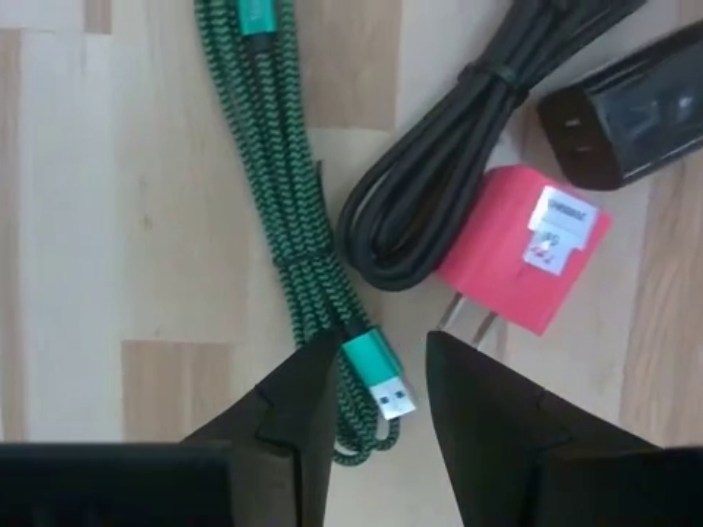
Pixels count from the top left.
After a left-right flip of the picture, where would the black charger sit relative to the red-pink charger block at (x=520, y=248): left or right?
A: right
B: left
B: left

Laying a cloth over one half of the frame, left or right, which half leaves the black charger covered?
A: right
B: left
A: right

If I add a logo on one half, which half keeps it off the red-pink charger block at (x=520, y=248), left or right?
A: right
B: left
B: left

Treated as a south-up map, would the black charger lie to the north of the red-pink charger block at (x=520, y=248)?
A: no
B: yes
A: no

